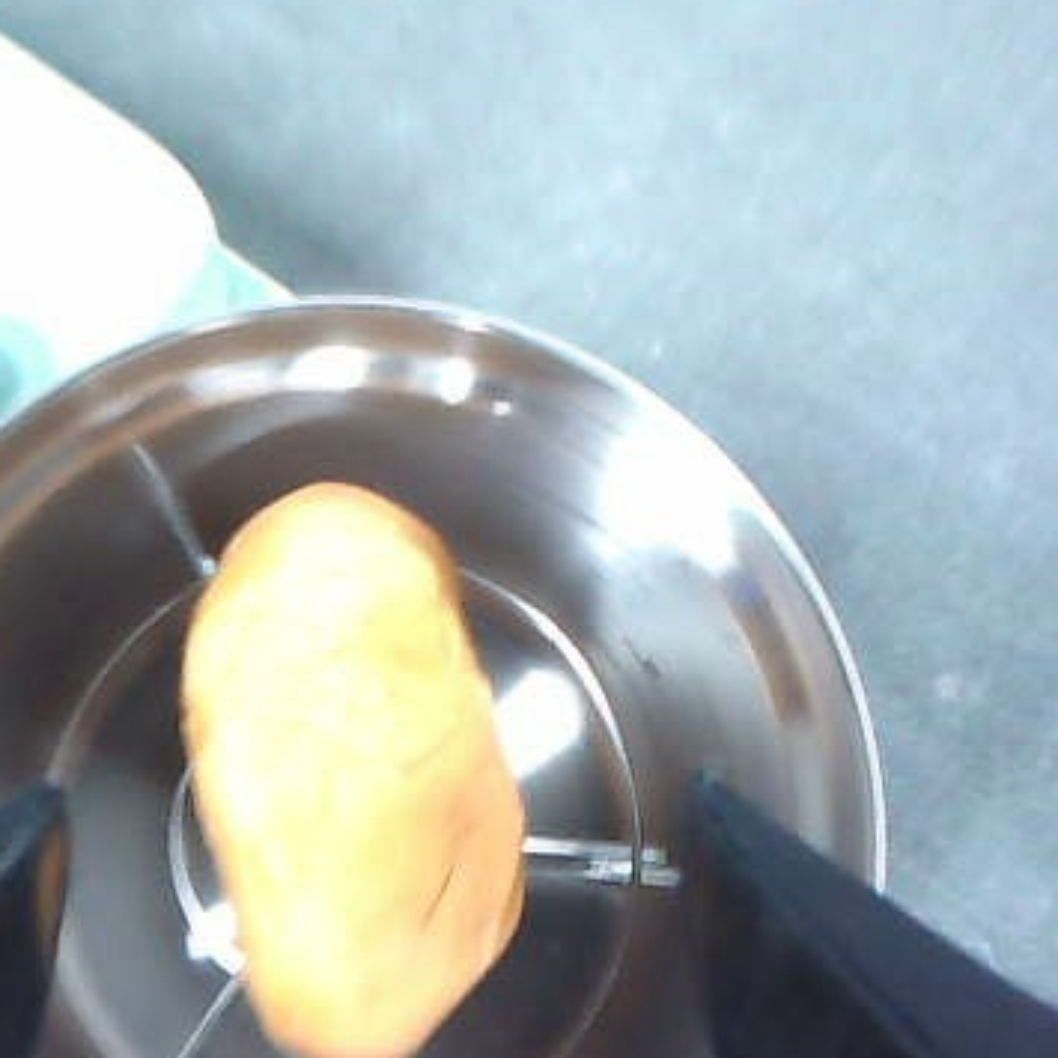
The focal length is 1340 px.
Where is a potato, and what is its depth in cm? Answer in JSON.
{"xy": [356, 791], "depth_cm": 19.7}
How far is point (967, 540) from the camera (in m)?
0.361
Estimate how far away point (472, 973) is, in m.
0.199
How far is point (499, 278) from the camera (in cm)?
38.5
